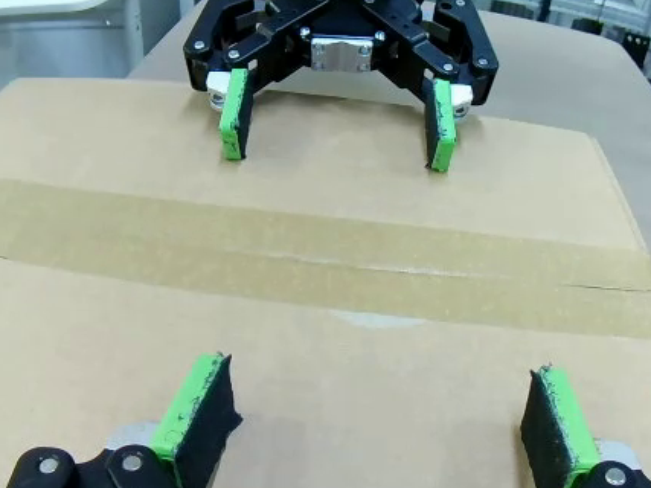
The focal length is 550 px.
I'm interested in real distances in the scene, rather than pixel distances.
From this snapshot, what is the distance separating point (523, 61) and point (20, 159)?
0.548 metres

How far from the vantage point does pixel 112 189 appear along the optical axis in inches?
8.71

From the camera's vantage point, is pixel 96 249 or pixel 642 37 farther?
pixel 642 37

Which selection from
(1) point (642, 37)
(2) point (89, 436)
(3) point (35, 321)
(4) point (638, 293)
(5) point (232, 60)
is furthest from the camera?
(1) point (642, 37)

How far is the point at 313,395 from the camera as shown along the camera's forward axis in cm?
15.7

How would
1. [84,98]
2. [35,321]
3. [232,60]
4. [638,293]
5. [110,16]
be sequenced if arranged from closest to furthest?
[35,321] → [638,293] → [232,60] → [84,98] → [110,16]

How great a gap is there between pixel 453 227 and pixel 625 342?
8.0 cm

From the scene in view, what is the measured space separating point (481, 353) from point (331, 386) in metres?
0.049

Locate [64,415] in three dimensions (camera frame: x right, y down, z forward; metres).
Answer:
(-0.073, 0.048, 0.139)

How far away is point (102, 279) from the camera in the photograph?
0.183 m

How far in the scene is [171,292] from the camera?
18.1 cm

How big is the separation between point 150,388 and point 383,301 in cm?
8.1

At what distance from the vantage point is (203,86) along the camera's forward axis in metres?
0.259

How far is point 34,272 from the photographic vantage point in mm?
184

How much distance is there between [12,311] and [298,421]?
102 mm

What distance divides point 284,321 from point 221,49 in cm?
15.8

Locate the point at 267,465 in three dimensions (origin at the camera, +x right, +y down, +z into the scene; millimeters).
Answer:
(-15, 57, 134)

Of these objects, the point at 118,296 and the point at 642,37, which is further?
the point at 642,37

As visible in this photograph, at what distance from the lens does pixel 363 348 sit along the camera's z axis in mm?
170

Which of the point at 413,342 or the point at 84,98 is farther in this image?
the point at 84,98

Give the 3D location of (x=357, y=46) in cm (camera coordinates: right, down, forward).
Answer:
(1.5, -9.6, 25.8)

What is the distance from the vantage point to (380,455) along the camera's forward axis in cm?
13.7

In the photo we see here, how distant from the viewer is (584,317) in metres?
0.181
